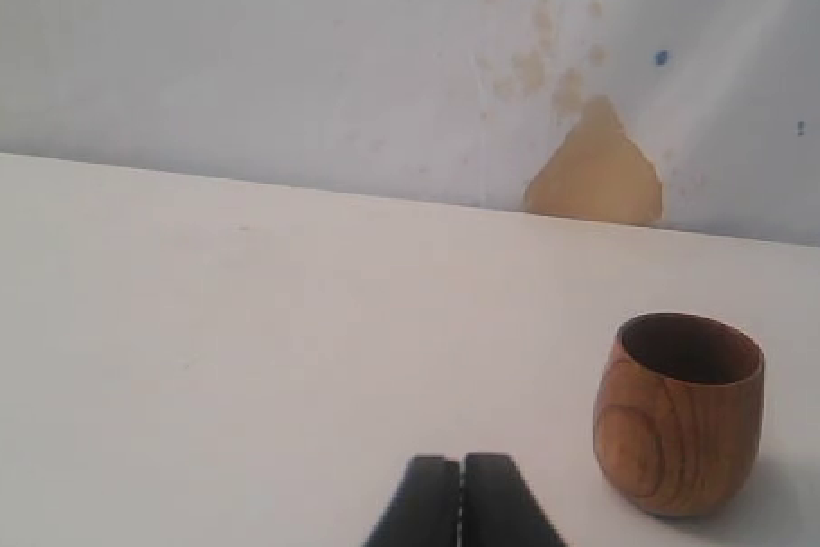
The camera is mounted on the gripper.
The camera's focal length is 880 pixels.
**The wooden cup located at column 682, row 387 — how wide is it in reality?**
approximately 2.3 inches

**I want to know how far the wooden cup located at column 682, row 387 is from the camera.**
approximately 12.0 inches

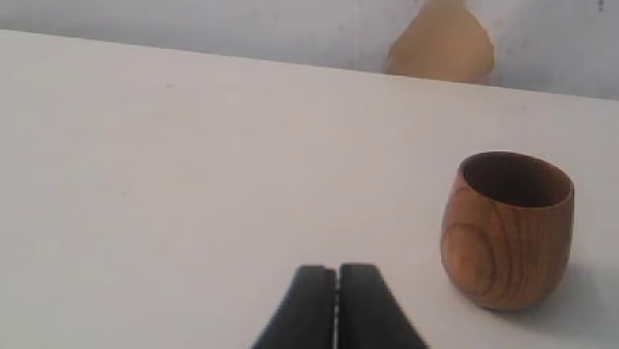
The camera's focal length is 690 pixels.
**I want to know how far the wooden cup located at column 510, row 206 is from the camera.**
approximately 14.6 inches

